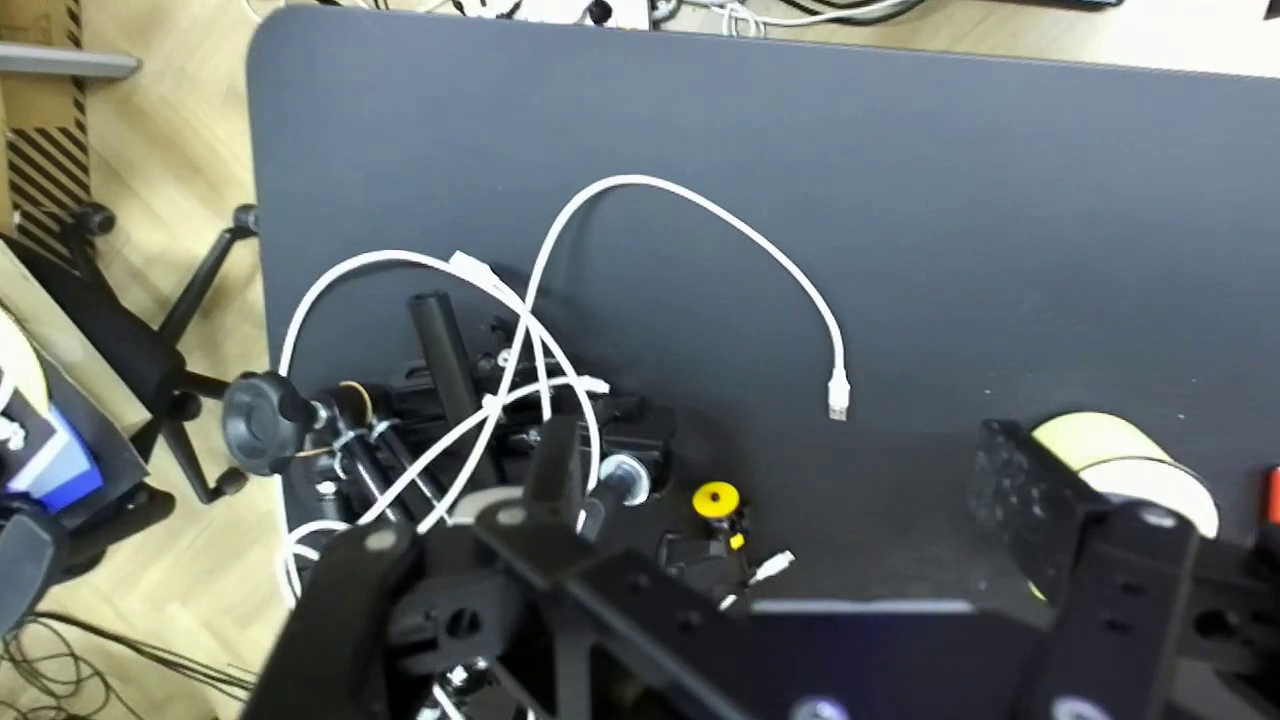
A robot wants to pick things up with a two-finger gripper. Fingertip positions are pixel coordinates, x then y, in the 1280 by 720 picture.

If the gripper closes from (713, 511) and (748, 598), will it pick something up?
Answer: No

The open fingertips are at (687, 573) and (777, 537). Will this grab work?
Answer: Yes

